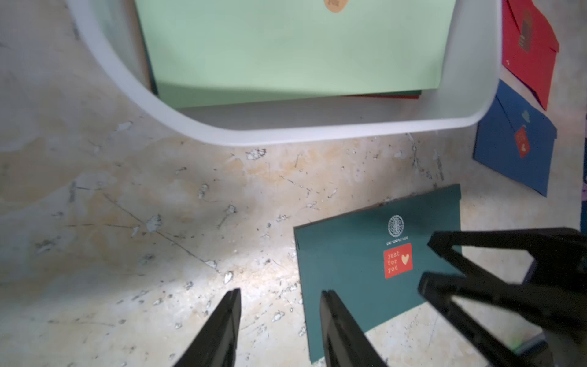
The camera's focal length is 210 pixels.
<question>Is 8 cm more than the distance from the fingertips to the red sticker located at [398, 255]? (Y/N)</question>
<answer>N</answer>
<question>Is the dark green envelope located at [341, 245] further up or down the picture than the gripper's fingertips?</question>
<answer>up</answer>
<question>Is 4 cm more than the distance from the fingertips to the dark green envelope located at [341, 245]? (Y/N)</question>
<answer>N</answer>
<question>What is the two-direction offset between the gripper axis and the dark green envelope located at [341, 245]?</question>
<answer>5.0 cm to the right / 3.9 cm down</answer>
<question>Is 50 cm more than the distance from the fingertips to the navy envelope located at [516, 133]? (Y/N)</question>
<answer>Y</answer>
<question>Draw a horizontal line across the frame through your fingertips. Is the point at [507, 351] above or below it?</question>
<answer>below</answer>
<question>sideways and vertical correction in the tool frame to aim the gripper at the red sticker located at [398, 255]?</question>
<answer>11.6 cm to the right / 6.6 cm down</answer>
